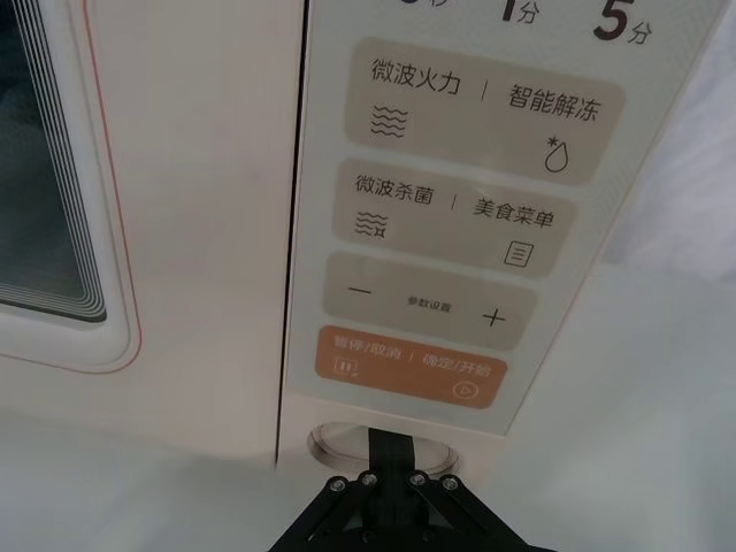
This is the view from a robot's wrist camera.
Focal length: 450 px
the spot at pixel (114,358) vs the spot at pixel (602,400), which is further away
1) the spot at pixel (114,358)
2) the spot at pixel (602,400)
2)
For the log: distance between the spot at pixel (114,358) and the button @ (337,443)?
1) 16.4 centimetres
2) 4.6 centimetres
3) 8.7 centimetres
3)
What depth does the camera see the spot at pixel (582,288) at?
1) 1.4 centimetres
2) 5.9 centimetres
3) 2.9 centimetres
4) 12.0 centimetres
4)
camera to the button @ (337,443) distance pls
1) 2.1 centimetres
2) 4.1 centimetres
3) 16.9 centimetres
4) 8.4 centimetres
3)
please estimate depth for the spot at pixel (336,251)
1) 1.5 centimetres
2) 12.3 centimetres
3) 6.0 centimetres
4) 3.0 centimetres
2)
